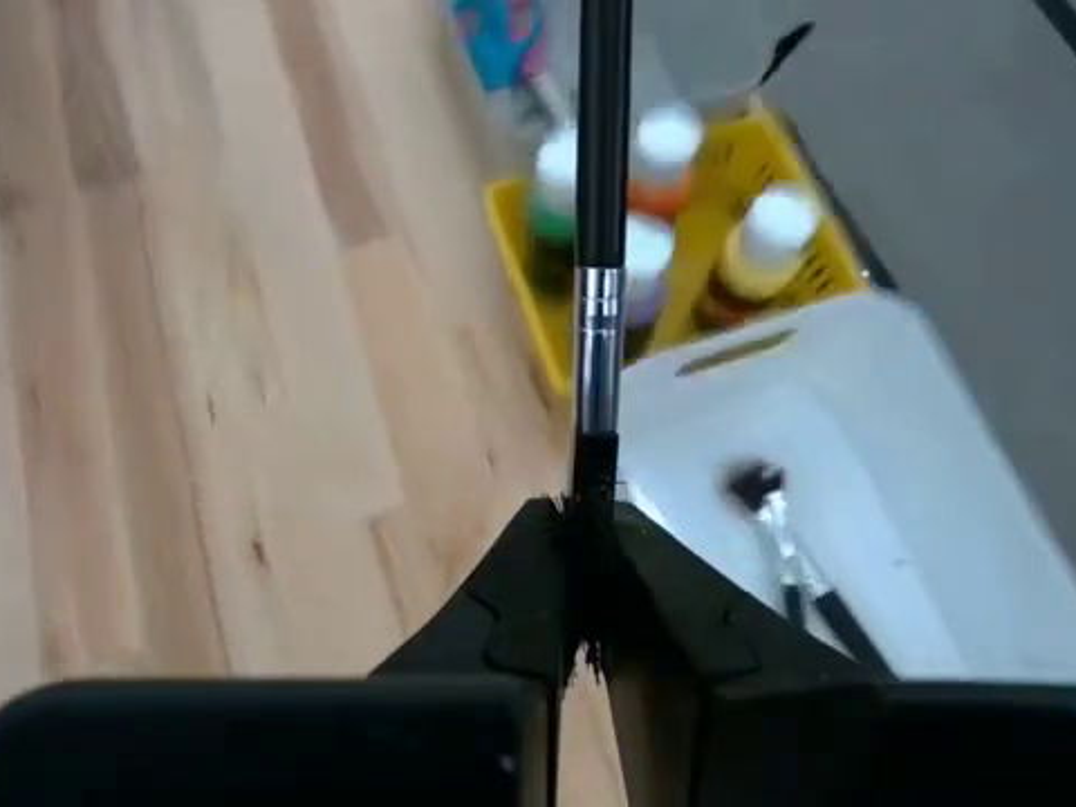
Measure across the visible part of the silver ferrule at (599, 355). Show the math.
Actual span ≈ 2.2 cm
Edges: (599, 267), (599, 433)
Apparent span = 433 - 267 = 166 px
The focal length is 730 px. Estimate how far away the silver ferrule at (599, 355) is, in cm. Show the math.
Depth = focal length * actual span / apparent span = 730 * 2.2 / 166 = 9.7 cm
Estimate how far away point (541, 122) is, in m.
0.429
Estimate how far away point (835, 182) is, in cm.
145.5
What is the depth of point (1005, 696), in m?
0.035
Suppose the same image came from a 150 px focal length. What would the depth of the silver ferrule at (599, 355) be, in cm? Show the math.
Depth = focal length * actual span / apparent span = 150 * 2.2 / 166 = 2.0 cm
